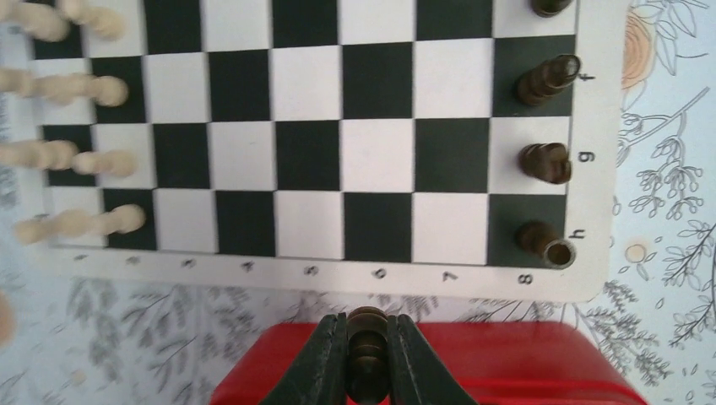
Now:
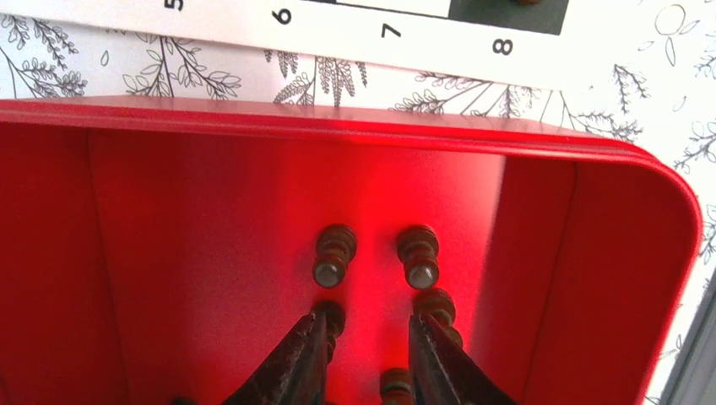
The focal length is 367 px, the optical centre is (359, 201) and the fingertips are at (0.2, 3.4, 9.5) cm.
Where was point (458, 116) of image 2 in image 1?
[501, 323]
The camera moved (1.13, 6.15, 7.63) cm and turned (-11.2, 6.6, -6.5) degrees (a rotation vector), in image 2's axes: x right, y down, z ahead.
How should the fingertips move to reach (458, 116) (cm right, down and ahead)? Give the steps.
In image 1: (501, 323)
Lens distortion: small
Corrected for the turn = (501, 323) rotated by (11.2, -6.6, 6.5) degrees = (439, 256)
Parallax in y = 256 - 116 = 140 px
Pixels from centre = 256 - 201 = 55 px
Depth = (focal length * move down - pixels from centre * move ahead) / parallax = (367 * 6.15 - 55 * 7.63) / 140 = (2257.05 - 419.65) / 140 = 1837.4 / 140 = 13.1 cm
Right of the camera = (x - centre x) * depth / focal length = (458 - 359) * 13.1 / 367 = 3.5 cm
Down from the camera = (y - centre y) * depth / focal length = (116 - 201) * 13.1 / 367 = -3.0 cm
Offset = (right, down, depth) - fingertips = (3.5, -3.0, 13.1) - (0.2, 3.4, 9.5) = (3.3, -6.4, 3.6) cm
Between the fingers? no
